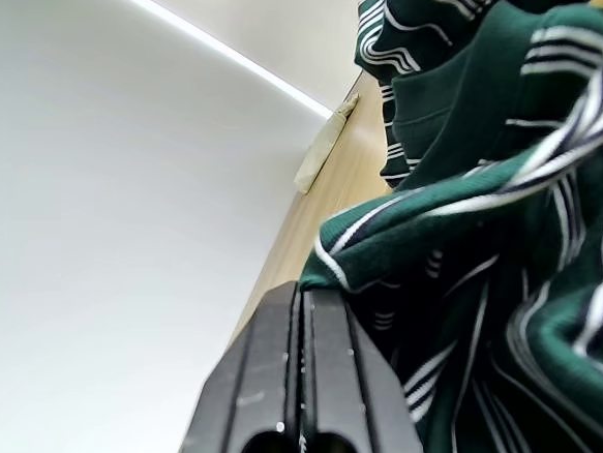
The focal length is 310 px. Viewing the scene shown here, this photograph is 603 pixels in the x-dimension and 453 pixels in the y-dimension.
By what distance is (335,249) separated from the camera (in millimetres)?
74

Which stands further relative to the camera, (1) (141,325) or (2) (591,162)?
(1) (141,325)

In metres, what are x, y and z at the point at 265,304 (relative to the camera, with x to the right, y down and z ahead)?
(-0.008, 0.018, 0.070)

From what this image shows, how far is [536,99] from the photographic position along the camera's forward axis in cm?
7.3

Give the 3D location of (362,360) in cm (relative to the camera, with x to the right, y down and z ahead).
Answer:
(1.1, 2.5, 5.6)

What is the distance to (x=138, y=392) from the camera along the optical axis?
1.671 feet

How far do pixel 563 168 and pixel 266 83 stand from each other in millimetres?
922

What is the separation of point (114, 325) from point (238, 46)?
76.7 centimetres

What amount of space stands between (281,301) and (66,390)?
59.4 centimetres

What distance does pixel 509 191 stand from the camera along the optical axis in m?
0.061

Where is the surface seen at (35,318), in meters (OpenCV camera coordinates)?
(-0.432, 0.149, 0.491)

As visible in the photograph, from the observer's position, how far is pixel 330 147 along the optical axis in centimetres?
60.4

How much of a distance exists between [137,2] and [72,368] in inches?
33.35

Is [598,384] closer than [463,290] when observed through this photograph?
Yes

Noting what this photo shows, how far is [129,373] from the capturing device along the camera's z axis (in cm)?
51.4

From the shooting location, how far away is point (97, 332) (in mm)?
518

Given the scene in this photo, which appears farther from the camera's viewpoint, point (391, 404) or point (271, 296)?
point (271, 296)

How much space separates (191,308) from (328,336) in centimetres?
59.9

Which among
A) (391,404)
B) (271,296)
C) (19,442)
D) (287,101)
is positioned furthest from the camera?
(287,101)

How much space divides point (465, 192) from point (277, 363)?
50 mm

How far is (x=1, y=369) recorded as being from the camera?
0.447 m

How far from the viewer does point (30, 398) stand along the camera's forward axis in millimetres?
448

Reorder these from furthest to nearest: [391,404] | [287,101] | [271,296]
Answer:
1. [287,101]
2. [271,296]
3. [391,404]
